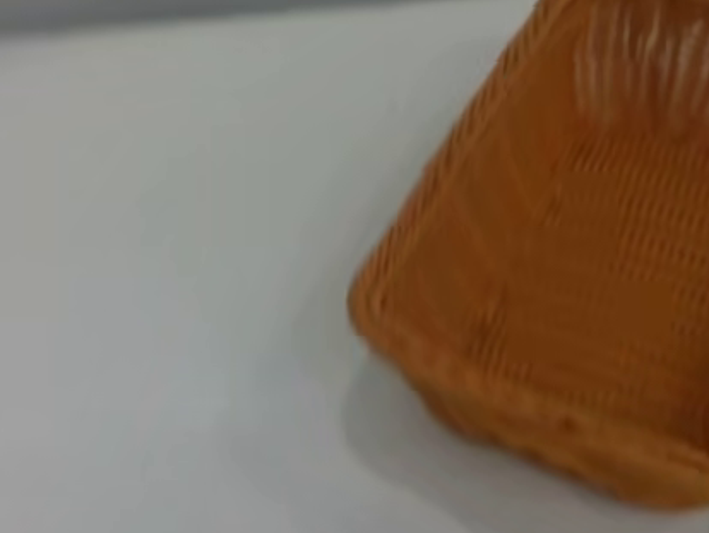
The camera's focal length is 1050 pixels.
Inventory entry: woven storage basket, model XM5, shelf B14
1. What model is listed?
The listed model is XM5.
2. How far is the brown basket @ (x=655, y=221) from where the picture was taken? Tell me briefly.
Around 61.4 centimetres.
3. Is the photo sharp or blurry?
The photo is blurry, with little fine detail.
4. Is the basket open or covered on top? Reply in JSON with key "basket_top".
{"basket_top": "open"}
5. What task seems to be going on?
The camera is near a basket, perhaps to put something in or take something out, but the exact task isn't clear.
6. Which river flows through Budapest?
The Danube
